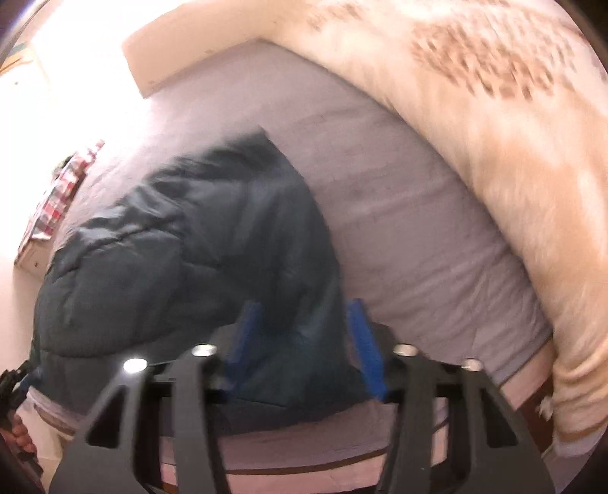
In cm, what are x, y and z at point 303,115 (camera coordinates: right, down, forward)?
(0.0, -23.8, 36.8)

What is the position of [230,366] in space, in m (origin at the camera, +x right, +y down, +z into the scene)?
(-0.024, 0.039, 0.069)

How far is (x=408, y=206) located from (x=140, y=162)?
609mm

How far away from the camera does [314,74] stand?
0.491 metres

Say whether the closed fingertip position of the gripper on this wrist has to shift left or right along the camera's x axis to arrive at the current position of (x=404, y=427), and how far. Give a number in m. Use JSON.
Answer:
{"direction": "right", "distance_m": 0.025}

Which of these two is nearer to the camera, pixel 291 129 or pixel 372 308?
pixel 372 308

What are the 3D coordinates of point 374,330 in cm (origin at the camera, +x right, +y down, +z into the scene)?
(2.8, 3.2, 8.7)

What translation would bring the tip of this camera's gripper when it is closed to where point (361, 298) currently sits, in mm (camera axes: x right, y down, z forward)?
(49, 5, 66)

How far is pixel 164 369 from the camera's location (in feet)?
0.206

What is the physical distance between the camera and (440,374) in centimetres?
6.2

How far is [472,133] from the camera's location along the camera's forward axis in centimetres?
18.8

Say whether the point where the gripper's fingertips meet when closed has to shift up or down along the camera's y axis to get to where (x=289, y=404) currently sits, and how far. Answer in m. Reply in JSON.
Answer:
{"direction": "down", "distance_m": 0.077}

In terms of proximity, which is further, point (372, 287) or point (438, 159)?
point (438, 159)

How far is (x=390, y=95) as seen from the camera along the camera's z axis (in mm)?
300

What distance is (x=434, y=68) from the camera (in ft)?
0.786

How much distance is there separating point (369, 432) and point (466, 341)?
10.9cm

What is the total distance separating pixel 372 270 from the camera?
0.674ft

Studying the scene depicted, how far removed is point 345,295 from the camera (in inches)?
7.89

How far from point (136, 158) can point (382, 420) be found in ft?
2.411

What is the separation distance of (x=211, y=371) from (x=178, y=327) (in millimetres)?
133

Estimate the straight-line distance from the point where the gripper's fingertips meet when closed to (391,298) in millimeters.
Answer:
96

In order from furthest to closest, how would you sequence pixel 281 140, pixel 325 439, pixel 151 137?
pixel 151 137, pixel 281 140, pixel 325 439

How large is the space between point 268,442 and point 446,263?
22.7cm

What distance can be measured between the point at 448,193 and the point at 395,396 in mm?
241

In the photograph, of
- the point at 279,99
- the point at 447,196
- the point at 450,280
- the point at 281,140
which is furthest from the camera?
the point at 279,99

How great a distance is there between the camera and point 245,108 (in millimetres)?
450

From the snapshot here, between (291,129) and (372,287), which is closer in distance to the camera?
(372,287)
